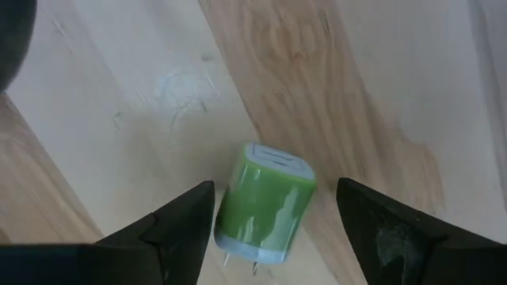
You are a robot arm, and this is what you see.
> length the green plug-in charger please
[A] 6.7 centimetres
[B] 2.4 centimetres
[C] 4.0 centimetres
[C] 4.0 centimetres
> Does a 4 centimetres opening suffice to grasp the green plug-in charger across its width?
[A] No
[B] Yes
[B] Yes
